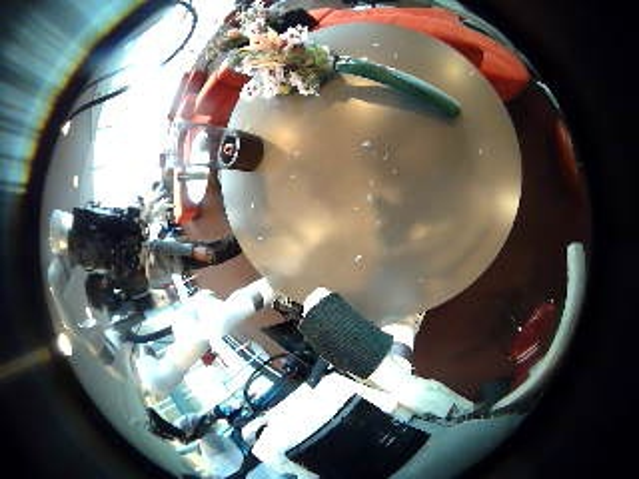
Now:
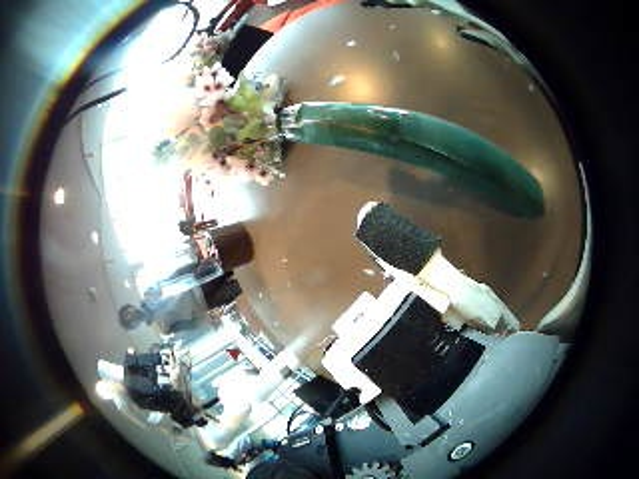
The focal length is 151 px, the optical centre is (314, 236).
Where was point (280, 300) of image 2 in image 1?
[277, 199]
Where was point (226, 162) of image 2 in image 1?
[289, 73]
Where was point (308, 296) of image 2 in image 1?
[311, 179]
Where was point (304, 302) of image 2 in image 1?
[305, 188]
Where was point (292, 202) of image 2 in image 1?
[318, 110]
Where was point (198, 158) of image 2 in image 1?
[276, 63]
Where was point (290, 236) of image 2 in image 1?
[309, 132]
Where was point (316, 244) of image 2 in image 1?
[330, 133]
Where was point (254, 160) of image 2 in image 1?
[306, 79]
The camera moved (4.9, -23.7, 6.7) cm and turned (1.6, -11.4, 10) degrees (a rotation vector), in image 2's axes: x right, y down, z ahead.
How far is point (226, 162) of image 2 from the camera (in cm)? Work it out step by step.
Match in image 1: (289, 73)
Lens distortion: too large to triangulate
Depth by eye: about 18.1 cm
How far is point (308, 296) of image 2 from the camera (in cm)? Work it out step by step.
Match in image 1: (311, 179)
Lens distortion: small
Without the rotation = (311, 179) rotated by (-1.6, 11.4, -10) degrees = (331, 182)
Parallax in y = 182 - 296 = -114 px
Pixels from centre = 182 - 236 = -54 px
Depth = (focal length * move down - pixels from centre * move ahead) / parallax = (151 * (-23.7) - (-54) * 6.7) / (-114) = (-3578.7 - (-361.8)) / (-114) = -3216.9 / (-114) = 28.2 cm
